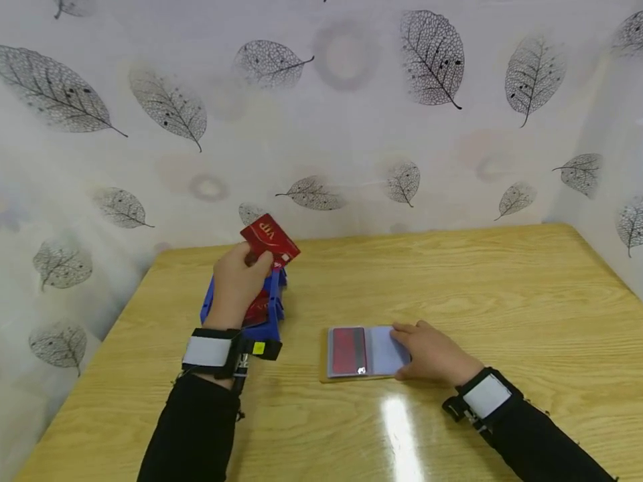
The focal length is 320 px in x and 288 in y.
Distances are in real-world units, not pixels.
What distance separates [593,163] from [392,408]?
645 mm

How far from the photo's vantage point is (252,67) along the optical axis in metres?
0.49

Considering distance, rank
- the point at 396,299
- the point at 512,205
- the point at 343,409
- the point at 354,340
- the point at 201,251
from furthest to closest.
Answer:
1. the point at 201,251
2. the point at 512,205
3. the point at 396,299
4. the point at 354,340
5. the point at 343,409

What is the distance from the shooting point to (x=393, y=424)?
0.43 m

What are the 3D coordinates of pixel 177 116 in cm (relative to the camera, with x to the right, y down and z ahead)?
(-23.2, -22.6, 55.4)

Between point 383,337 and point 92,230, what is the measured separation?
0.60m

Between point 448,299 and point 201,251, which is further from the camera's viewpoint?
point 201,251

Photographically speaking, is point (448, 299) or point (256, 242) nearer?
point (256, 242)

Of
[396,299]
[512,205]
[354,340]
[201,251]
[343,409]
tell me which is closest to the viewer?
[343,409]

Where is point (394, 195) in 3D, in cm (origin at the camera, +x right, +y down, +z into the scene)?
(15.6, -10.8, 66.0)

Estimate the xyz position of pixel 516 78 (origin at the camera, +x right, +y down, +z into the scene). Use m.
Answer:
(0.313, -0.290, 0.472)

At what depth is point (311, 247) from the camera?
751 mm

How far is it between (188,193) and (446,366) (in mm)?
590

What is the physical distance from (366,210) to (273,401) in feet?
1.44

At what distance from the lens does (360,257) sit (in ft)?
2.31

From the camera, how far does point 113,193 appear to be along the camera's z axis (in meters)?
0.67

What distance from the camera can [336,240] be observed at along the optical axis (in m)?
0.76

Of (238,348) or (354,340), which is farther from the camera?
(354,340)

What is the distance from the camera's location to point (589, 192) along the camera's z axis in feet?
2.00

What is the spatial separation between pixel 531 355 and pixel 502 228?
0.35 m

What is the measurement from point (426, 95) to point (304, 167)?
258 millimetres

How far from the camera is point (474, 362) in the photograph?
1.296 feet

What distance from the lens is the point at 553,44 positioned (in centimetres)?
43.6
